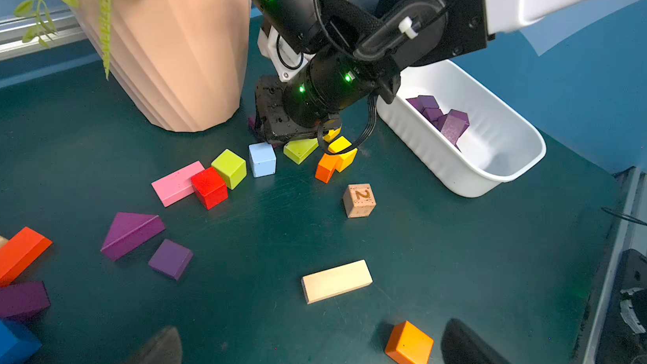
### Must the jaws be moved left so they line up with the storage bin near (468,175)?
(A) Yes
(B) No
B

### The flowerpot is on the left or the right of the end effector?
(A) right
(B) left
B

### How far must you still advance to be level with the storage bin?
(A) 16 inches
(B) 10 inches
B

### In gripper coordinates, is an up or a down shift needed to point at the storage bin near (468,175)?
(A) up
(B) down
B

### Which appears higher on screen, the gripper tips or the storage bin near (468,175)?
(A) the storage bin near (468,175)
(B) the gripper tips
A

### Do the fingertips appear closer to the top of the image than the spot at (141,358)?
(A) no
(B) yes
B

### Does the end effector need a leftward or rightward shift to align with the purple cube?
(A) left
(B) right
A

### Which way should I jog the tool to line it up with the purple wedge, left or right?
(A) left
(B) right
A

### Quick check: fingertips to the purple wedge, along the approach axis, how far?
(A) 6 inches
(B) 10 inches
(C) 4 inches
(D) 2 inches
A

